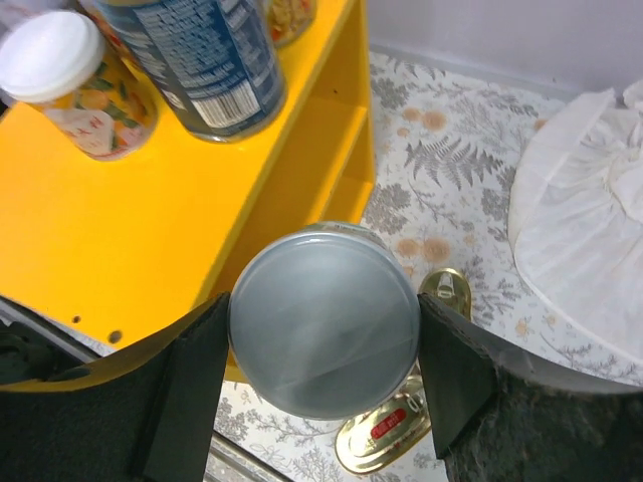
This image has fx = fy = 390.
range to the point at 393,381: 13 centimeters
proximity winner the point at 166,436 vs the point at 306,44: the point at 166,436
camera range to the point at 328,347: 13 centimeters
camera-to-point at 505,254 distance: 57 centimeters
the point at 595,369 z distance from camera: 50 centimeters
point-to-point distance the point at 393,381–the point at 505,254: 50 centimeters
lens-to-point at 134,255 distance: 25 centimeters
